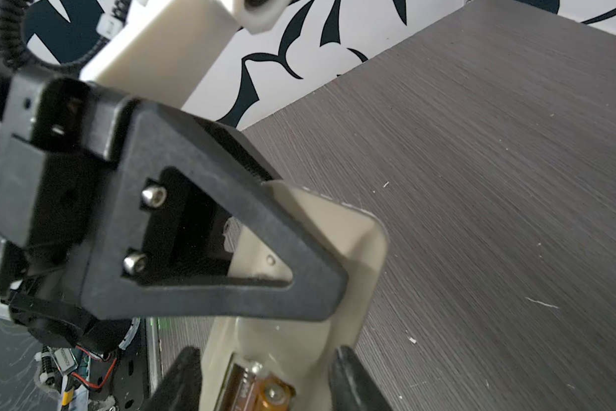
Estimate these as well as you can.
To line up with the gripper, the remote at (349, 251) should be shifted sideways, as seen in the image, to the left.
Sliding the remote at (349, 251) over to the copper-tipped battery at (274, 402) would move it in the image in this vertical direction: down.
